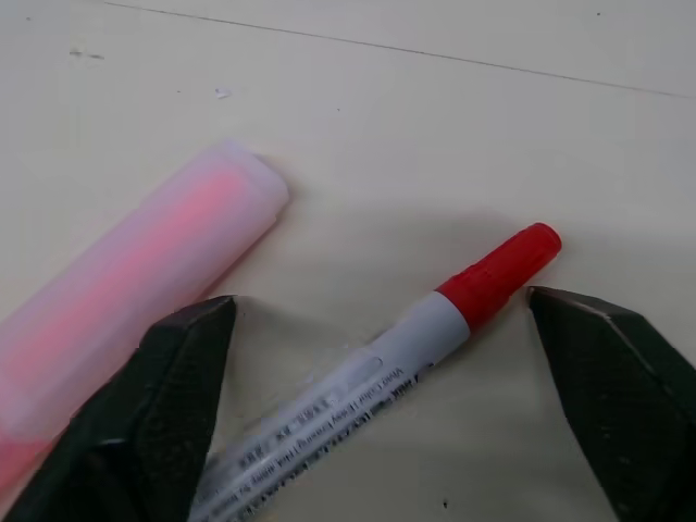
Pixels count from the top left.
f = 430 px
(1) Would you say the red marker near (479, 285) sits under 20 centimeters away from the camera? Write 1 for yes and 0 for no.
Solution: 1
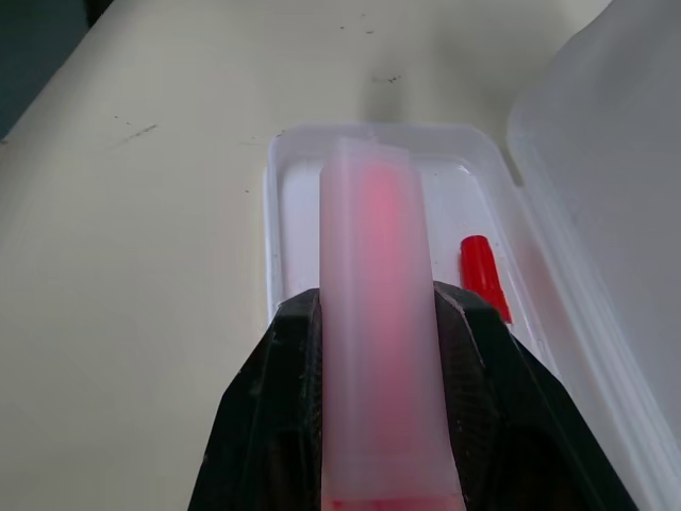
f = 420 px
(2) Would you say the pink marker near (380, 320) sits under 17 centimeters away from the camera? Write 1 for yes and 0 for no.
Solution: 1
